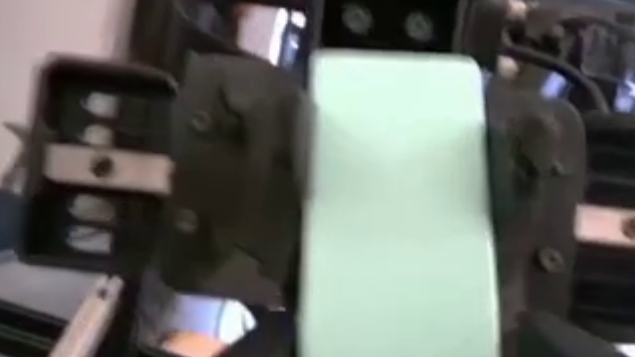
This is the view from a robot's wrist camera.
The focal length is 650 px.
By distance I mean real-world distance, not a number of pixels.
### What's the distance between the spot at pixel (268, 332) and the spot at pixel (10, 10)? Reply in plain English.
About 149.6 inches, straight-line.

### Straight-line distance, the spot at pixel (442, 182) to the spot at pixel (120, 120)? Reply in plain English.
About 4.1 inches.

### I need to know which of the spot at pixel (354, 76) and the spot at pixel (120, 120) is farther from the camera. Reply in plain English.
It's the spot at pixel (120, 120).

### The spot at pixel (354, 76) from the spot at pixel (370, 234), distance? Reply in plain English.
approx 1.1 inches

